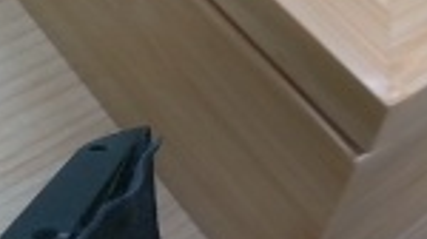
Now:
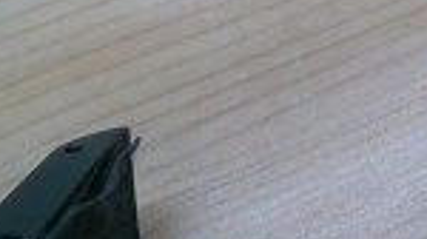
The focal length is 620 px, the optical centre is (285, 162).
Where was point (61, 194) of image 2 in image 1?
on the gripper
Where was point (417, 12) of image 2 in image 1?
out of view
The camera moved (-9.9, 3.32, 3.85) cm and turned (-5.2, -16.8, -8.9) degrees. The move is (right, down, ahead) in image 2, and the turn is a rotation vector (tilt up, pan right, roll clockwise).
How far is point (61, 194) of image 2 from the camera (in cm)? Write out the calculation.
Match in image 1: it moves with the camera, so can't triangulate
Depth by eye ≈ 7.2 cm
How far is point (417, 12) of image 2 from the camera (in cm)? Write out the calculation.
Match in image 1: out of view, so can't triangulate
Depth by eye ≈ 13.2 cm
